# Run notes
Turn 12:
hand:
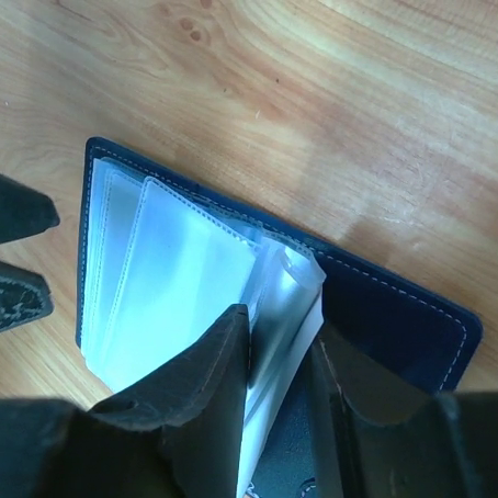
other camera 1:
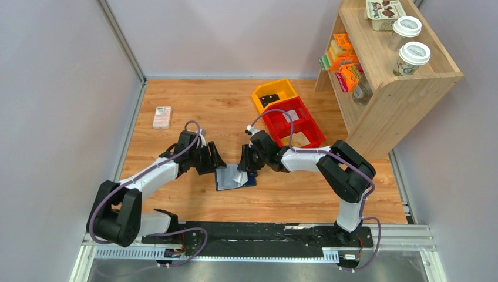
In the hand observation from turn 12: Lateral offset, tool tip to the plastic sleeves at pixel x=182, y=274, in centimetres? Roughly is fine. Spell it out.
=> left by three centimetres
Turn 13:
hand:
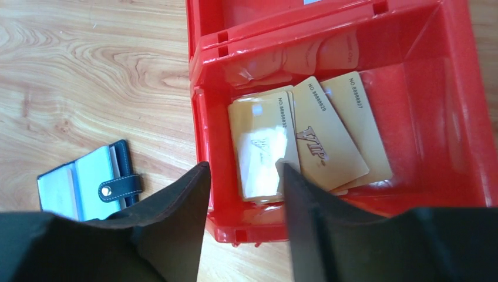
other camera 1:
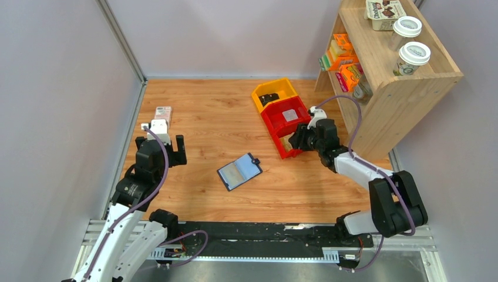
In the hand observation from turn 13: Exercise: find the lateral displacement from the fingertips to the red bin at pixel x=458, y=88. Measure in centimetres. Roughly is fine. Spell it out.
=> right by ten centimetres
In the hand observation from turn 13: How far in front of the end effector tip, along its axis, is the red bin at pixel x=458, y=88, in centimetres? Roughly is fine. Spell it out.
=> one centimetre
